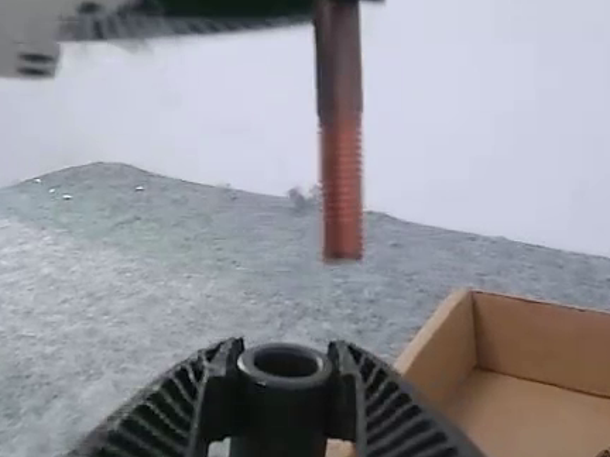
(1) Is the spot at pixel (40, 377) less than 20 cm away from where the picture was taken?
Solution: No.
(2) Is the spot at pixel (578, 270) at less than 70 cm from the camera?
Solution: Yes.
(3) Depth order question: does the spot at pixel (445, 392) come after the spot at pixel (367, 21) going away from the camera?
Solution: No.
